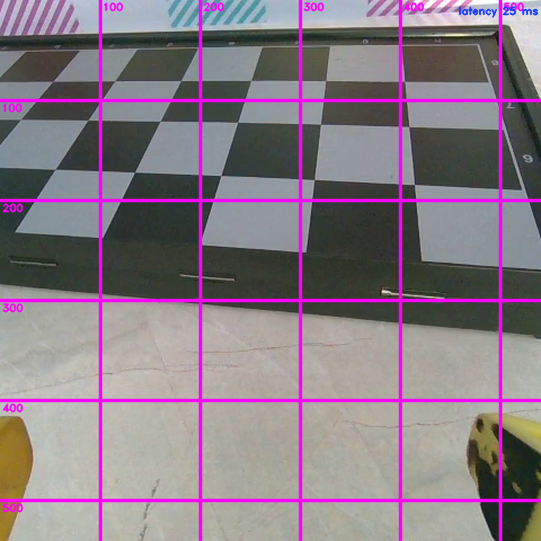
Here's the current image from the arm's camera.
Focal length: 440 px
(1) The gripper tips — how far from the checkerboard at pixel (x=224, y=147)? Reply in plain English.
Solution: Straight-line range from the fingertips to the checkerboard at pixel (x=224, y=147): 145 millimetres.
